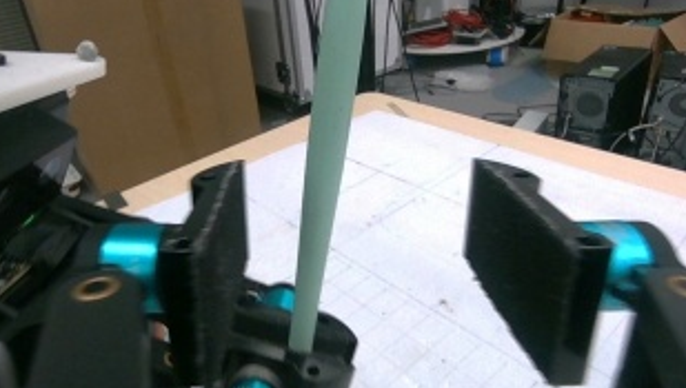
> Measure the point at (169, 154) to the point at (525, 138), straight line.
(A) 5.0 ft (B) 10.5 ft (C) 1.2 ft (D) 2.4 ft
A
> How far is the point at (411, 85) from me, looking through this camera?
(A) 8.5 ft (B) 4.2 ft
A
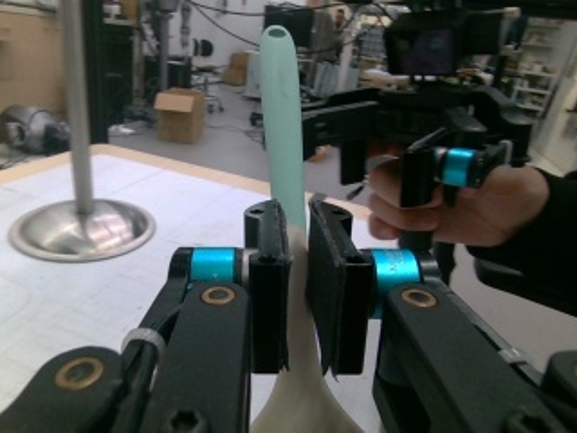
> Measure the point at (233, 273) to the point at (154, 47), straight line.
(A) 12.6 ft (B) 20.2 ft
A
> How far is the point at (370, 202) from me, looking through this camera?
(A) 0.5 ft (B) 0.9 ft
B
